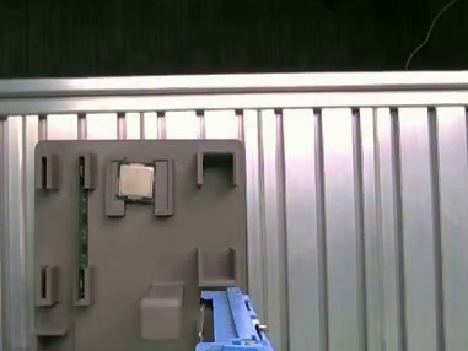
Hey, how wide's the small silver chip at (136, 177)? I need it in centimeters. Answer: 3.2
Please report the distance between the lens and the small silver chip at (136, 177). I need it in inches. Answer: 18.3
